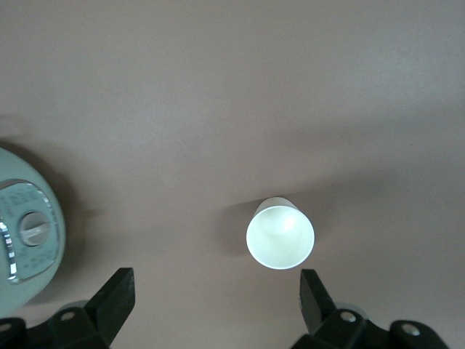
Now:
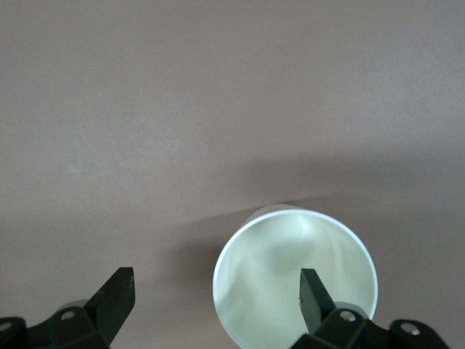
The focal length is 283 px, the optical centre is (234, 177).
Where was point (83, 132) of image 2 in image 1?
[170, 158]
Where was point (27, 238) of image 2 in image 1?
[141, 214]
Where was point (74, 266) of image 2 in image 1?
[166, 229]
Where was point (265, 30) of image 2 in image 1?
[269, 103]
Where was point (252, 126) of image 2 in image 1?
[262, 155]
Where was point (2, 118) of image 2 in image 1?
[126, 151]
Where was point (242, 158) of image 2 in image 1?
[256, 172]
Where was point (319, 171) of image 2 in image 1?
[298, 179]
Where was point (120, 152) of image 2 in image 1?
[190, 169]
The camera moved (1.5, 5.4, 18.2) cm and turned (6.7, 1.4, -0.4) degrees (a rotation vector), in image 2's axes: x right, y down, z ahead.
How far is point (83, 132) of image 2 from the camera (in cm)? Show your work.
In image 1: (170, 158)
Lens distortion: small
Without the rotation = (170, 158) rotated by (-6.7, -1.4, 0.4) degrees = (163, 191)
Parallax in x = 163 − 83 = 80 px
Pixels from centre = 163 − 234 = -71 px
Depth = (focal length × move right − pixels from centre × move ahead) ÷ parallax = (283 × 1.5 − (-71) × 18.2) ÷ 80 = (424.5 − (-1292.2)) ÷ 80 = 1716.7 ÷ 80 = 21.5 cm
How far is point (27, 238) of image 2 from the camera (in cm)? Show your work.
In image 1: (141, 214)
Lens distortion: small
Without the rotation = (141, 214) rotated by (-6.7, -1.4, 0.4) degrees = (131, 248)
Parallax in x = 131 − 27 = 104 px
Pixels from centre = 131 − 234 = -103 px
Depth = (focal length × move right − pixels from centre × move ahead) ÷ parallax = (283 × 1.5 − (-103) × 18.2) ÷ 104 = (424.5 − (-1874.6)) ÷ 104 = 2299.1 ÷ 104 = 22.1 cm
